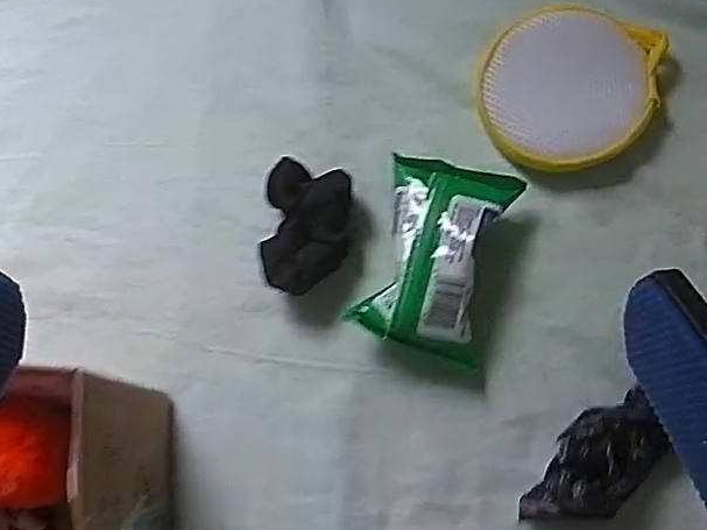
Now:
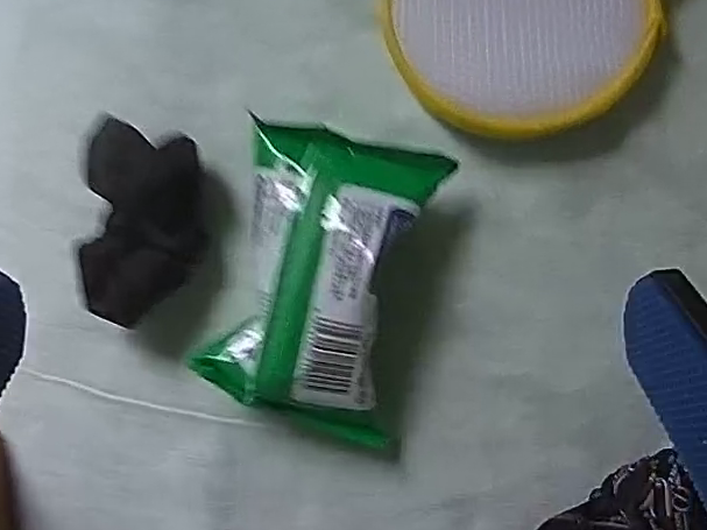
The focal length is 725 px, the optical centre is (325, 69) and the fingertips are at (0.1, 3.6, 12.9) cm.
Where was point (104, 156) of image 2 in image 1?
[283, 182]
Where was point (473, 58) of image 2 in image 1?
[534, 122]
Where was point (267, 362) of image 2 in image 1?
[400, 307]
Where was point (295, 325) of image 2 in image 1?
[421, 282]
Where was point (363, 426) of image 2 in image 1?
[462, 358]
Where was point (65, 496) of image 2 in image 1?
[221, 438]
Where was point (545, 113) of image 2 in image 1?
[581, 155]
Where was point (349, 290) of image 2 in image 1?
[458, 256]
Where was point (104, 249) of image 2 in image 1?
[281, 245]
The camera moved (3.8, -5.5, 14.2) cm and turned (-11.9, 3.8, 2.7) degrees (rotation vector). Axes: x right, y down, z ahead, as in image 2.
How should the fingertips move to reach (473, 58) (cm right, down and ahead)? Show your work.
Same point in image 1: (534, 122)
Lens distortion: small
Corrected for the turn = (534, 122) rotated by (11.9, -3.8, -2.7) degrees = (483, -38)
Parallax in y = -38 - 58 = -96 px
Pixels from centre = -38 - 69 = -107 px
Depth = (focal length × move down - pixels from centre × move ahead) / parallax = (725 × (-5.5) - (-107) × 14.2) / (-96) = (-3987.5 - (-1519.4)) / (-96) = -2468.1 / (-96) = 25.7 cm
Right of the camera = (x - centre x) × depth / focal length = (473 - 325) × 25.7 / 725 = 5.2 cm
Down from the camera = (y - centre y) × depth / focal length = (58 - 69) × 25.7 / 725 = -0.4 cm
From the fingertips = (right, down, depth) - fingertips = (5.2, -0.4, 25.7) - (0.1, 3.6, 12.9) = (5.1, -4.0, 12.8) cm
Would closing now pinch that exact spot? no
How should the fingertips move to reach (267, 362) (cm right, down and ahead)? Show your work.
Same point in image 1: (400, 307)
Lens distortion: noticeable, but triangulation still works here
Corrected for the turn = (400, 307) rotated by (11.9, -3.8, -2.7) degrees = (356, 146)
Parallax in y = 146 - 362 = -216 px
Pixels from centre = 146 - 69 = 77 px
Depth = (focal length × move down - pixels from centre × move ahead) / parallax = (725 × (-5.5) - 77 × 14.2) / (-216) = (-3987.5 - 1093.4) / (-216) = -5080.9 / (-216) = 23.5 cm
Right of the camera ≈ -2.0 cm
Down from the camera ≈ 10.1 cm
From the fingertips = (right, down, depth) - fingertips = (-2.0, 10.1, 23.5) - (0.1, 3.6, 12.9) = (-2.1, 6.5, 10.6) cm
Would closing now pinch that exact spot? no
